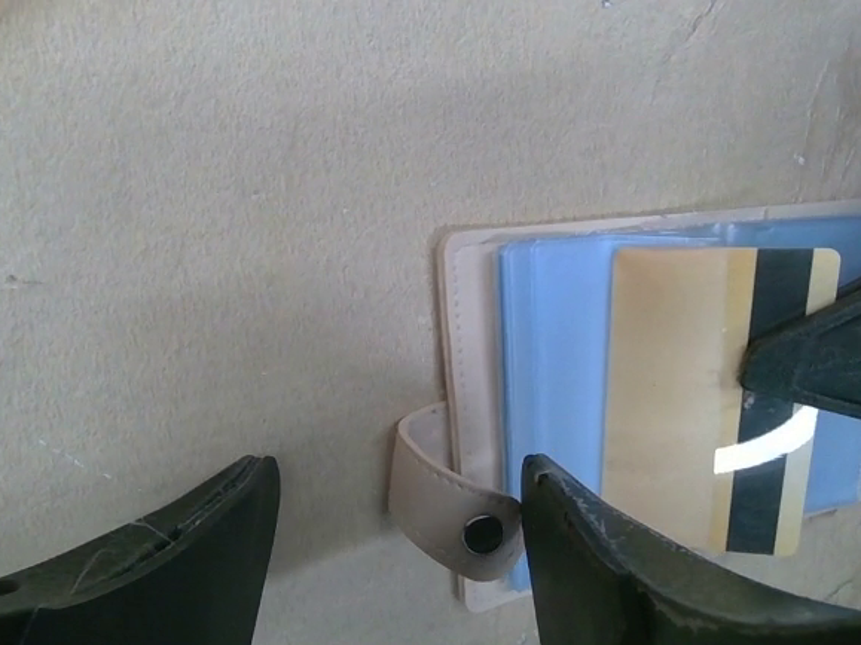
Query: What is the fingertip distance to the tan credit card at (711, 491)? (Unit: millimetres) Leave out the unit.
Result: 95
